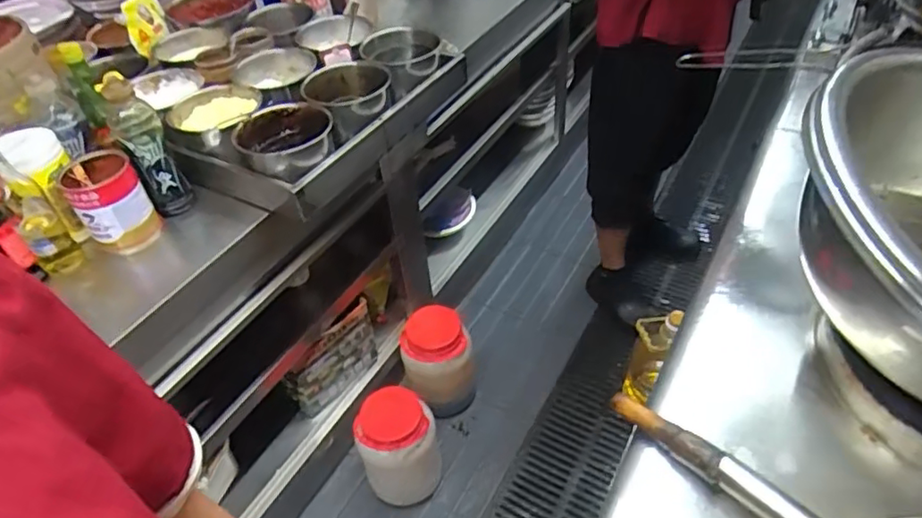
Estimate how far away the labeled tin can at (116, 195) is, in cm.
96.9
